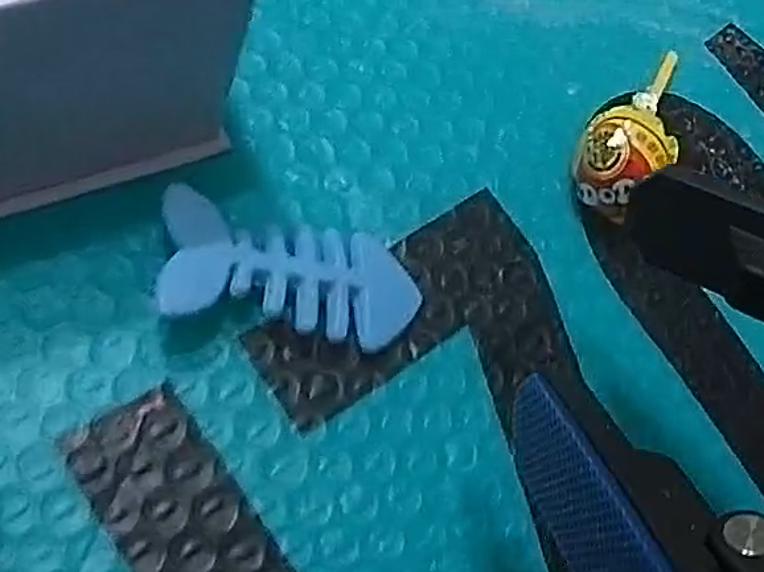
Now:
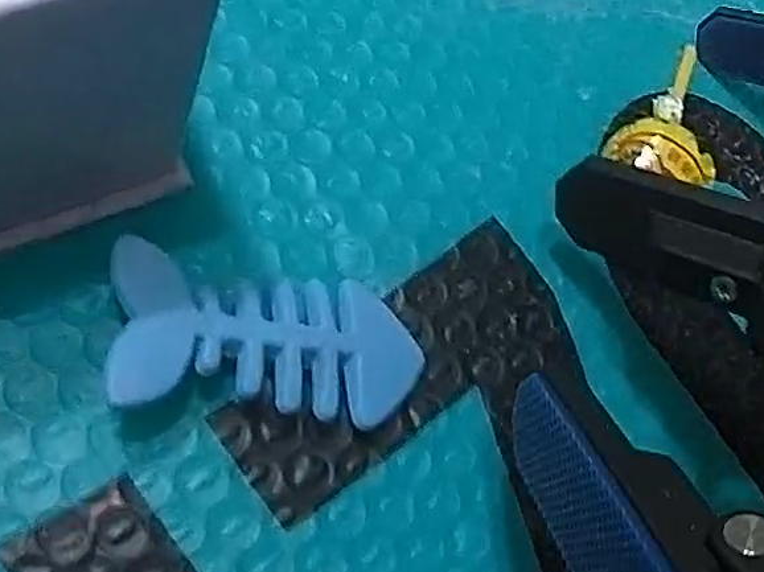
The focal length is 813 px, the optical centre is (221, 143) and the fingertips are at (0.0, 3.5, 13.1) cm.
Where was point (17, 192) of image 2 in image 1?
[87, 142]
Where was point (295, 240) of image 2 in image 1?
[315, 198]
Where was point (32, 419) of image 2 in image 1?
[90, 333]
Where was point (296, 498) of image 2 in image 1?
[311, 408]
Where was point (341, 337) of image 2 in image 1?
[352, 274]
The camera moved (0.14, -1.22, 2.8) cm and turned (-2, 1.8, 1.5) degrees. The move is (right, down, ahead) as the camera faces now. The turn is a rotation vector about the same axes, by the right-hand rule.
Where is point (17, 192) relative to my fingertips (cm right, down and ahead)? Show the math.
Match in image 1: (87, 142)
Lens distortion: small
Corrected for the turn = (87, 142) rotated by (2, -1.8, -1.5) degrees = (60, 117)
Parallax in y = 117 - 192 = -75 px
Pixels from centre = 117 - 143 = -26 px
Depth = (focal length · move down - pixels from centre · move ahead) / parallax = (813 · (-1.22) - (-26) · 2.8) / (-75) = (-991.86 - (-72.8)) / (-75) = -919.06 / (-75) = 12.3 cm
Right of the camera = (x - centre x) · depth / focal length = (17 - 221) · 12.3 / 813 = -3.1 cm
Down from the camera = (y - centre y) · depth / focal length = (192 - 143) · 12.3 / 813 = 0.7 cm
From the fingertips = (right, down, depth) - fingertips = (-3.1, 0.7, 12.3) - (0.0, 3.5, 13.1) = (-3.1, -2.8, -0.8) cm
Is that point where the fingertips would close? no
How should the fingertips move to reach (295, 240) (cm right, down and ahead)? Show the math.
Match in image 1: (315, 198)
Lens distortion: small
Corrected for the turn = (315, 198) rotated by (2, -1.8, -1.5) degrees = (290, 167)
Parallax in y = 167 - 240 = -73 px
Pixels from centre = 167 - 143 = 24 px
Depth = (focal length · move down - pixels from centre · move ahead) / parallax = (813 · (-1.22) - 24 · 2.8) / (-73) = (-991.86 - 67.2) / (-73) = -1059.06 / (-73) = 14.5 cm
Right of the camera = (x - centre x) · depth / focal length = (295 - 221) · 14.5 / 813 = 1.3 cm
Down from the camera = (y - centre y) · depth / focal length = (240 - 143) · 14.5 / 813 = 1.7 cm
From the fingertips = (right, down, depth) - fingertips = (1.3, 1.7, 14.5) - (0.0, 3.5, 13.1) = (1.3, -1.8, 1.4) cm
Is that point where the fingertips would close? no
